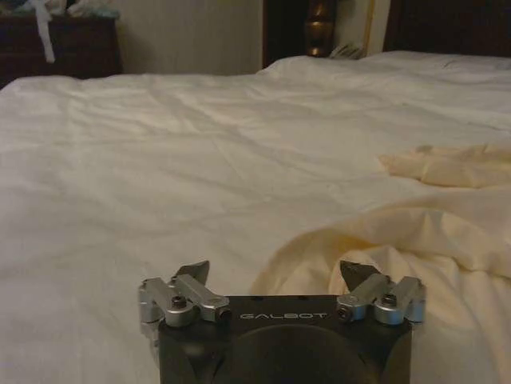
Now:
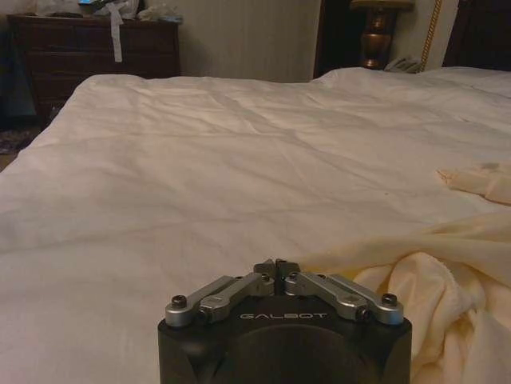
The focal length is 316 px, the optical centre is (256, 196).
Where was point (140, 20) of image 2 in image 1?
[71, 16]
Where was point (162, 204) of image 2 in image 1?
[86, 222]
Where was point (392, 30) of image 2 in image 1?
[334, 17]
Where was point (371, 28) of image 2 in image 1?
[313, 16]
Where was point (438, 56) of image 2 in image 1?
[378, 41]
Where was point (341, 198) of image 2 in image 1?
[282, 194]
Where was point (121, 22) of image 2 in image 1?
[50, 19]
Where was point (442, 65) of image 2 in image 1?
[383, 50]
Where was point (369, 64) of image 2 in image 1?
[314, 52]
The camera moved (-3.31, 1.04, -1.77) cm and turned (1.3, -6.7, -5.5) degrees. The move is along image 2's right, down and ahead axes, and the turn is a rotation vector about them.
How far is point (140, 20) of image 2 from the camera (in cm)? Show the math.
In image 1: (71, 16)
Lens distortion: small
Corrected for the turn = (71, 16) rotated by (-1.3, 6.7, 5.5) degrees = (136, 21)
Disparity in x = 136 - 140 = -4 px, too small to triangulate
Depth by eye ≈ 252.9 cm
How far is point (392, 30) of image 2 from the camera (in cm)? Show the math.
In image 1: (334, 17)
Lens distortion: small
Corrected for the turn = (334, 17) rotated by (-1.3, 6.7, 5.5) degrees = (390, 30)
Disparity in x = 390 - 392 = -2 px, too small to triangulate
Depth by eye ≈ 239.8 cm
